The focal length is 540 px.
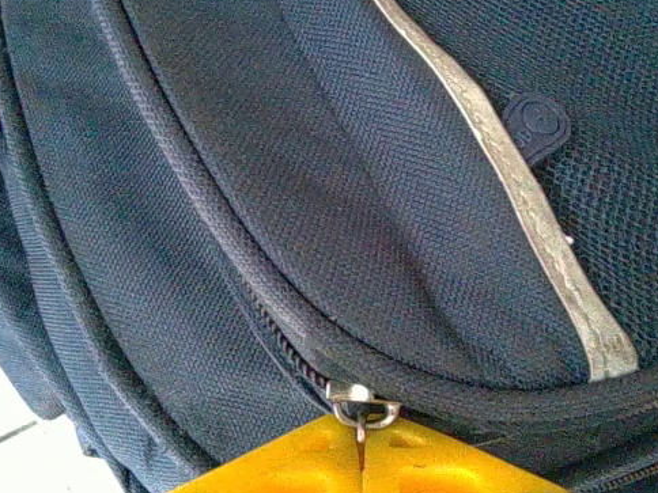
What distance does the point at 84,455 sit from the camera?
226mm

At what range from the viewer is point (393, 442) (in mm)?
79

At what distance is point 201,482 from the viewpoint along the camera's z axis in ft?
0.225

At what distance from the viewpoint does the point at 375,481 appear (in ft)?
0.220

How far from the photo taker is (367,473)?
0.069 meters

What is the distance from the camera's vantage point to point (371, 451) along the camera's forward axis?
0.075 m

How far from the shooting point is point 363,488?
66 millimetres
